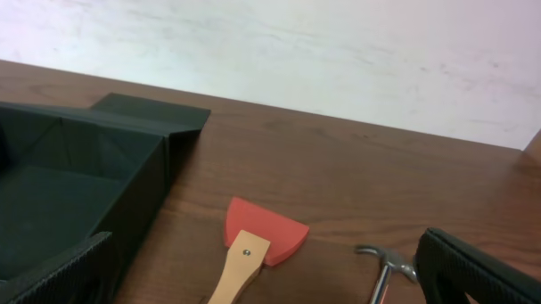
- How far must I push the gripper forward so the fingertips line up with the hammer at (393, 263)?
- Approximately 16.2 cm.
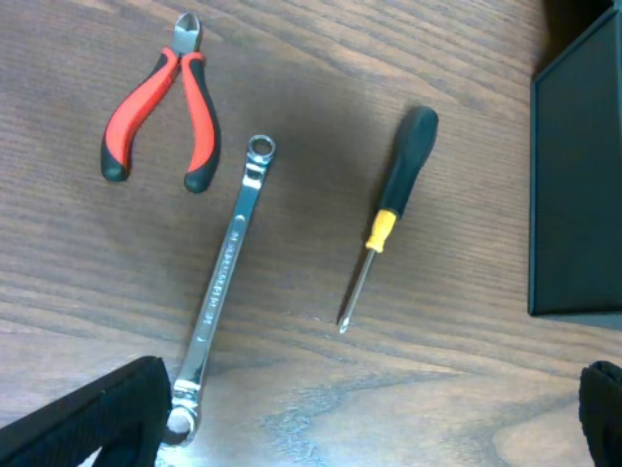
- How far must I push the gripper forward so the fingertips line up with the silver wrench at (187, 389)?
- Approximately 8.0 cm.
